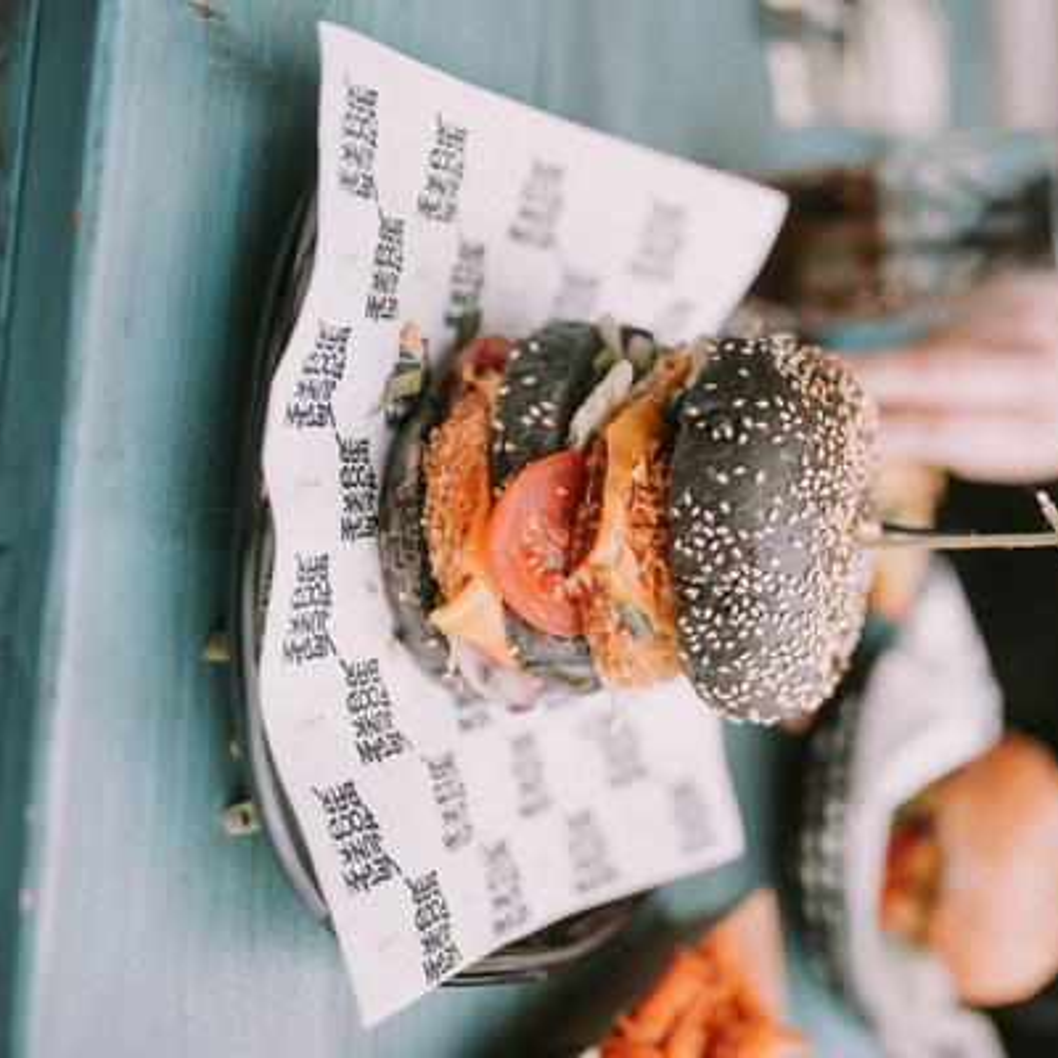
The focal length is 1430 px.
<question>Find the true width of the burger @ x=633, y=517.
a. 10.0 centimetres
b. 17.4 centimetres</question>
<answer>a</answer>
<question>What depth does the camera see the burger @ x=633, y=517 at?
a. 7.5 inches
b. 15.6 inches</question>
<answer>b</answer>
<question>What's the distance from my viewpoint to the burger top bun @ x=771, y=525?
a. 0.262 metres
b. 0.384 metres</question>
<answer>b</answer>
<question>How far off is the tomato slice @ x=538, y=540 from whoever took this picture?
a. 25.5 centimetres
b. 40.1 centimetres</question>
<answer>b</answer>
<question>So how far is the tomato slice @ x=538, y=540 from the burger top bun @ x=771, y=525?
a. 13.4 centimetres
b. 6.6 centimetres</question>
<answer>b</answer>
